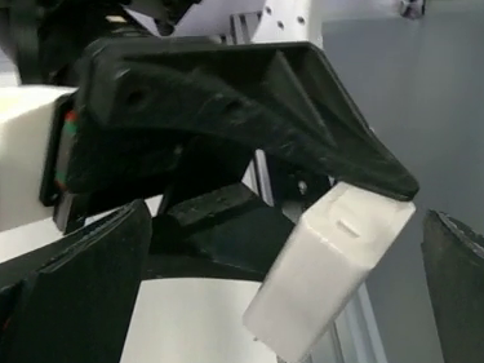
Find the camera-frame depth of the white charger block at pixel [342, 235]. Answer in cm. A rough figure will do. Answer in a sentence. The estimated depth of the white charger block at pixel [342, 235] from the camera is 16 cm.
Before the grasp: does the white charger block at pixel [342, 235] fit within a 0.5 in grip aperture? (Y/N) N
